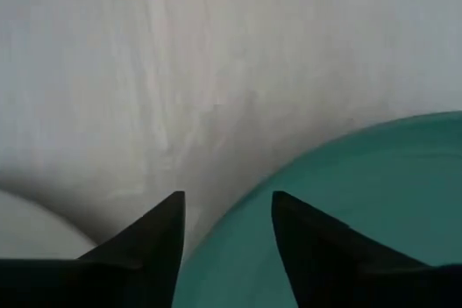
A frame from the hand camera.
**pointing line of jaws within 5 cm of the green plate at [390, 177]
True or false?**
false

